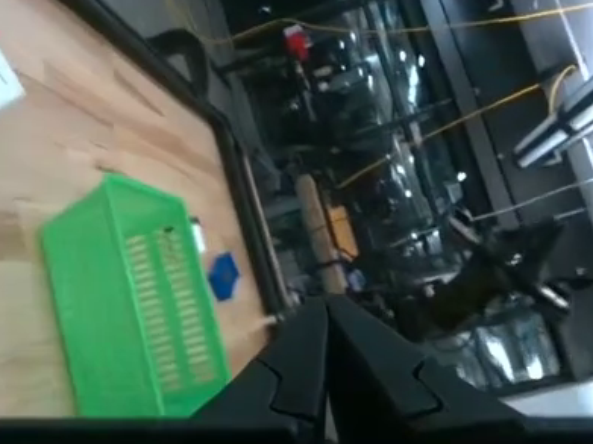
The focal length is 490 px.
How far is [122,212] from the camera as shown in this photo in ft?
1.111

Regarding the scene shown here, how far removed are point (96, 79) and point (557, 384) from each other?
15.415 feet

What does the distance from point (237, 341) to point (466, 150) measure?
4304 mm

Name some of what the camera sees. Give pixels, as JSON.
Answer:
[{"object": "green tray", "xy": [137, 296]}]

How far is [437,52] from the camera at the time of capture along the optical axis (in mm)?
4693

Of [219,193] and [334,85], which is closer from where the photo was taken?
[219,193]

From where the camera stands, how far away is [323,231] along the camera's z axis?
6.819 feet

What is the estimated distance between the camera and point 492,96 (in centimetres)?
454.8

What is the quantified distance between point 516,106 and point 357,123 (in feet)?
4.715

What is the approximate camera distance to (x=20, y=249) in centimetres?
27.1

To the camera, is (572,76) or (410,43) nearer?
(572,76)

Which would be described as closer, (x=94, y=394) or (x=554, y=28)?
(x=94, y=394)

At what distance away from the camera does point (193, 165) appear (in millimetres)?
620

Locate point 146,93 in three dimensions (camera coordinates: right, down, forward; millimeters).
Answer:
(-165, -141, 536)

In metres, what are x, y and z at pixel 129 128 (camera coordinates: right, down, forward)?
(-0.160, -0.090, 0.467)

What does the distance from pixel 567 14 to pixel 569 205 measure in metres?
1.569

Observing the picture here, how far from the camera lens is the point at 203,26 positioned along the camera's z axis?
497.2cm

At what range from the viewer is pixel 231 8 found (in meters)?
5.054
